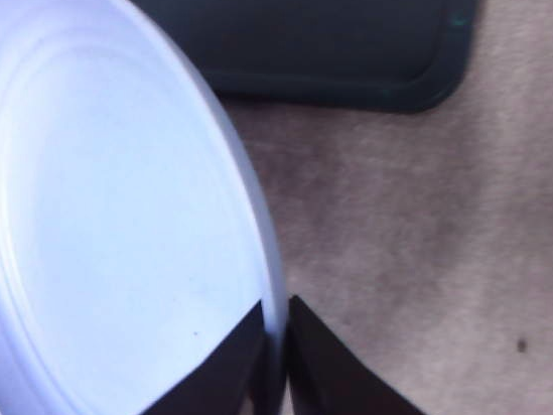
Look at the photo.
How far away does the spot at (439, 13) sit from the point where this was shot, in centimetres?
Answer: 19.9 cm
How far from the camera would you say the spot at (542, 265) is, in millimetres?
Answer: 178 mm
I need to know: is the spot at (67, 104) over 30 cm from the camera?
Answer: no
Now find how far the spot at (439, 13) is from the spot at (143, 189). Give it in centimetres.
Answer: 14.9 cm
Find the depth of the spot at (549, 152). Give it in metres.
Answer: 0.181 m
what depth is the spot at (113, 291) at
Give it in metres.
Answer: 0.172 m
